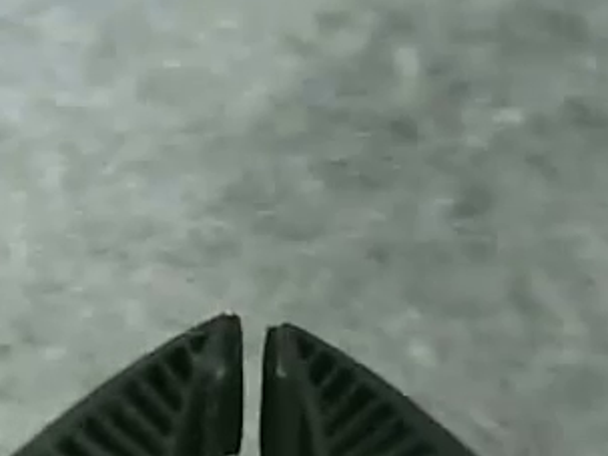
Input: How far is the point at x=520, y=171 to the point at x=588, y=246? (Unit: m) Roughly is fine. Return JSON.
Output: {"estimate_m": 0.02}
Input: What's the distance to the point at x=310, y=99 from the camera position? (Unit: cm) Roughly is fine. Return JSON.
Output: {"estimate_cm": 16}
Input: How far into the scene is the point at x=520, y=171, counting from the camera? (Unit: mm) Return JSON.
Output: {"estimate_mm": 164}
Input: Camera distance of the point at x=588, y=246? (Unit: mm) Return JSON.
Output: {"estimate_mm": 165}
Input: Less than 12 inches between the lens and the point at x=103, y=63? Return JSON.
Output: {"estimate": true}
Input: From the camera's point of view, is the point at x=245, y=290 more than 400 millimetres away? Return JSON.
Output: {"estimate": false}
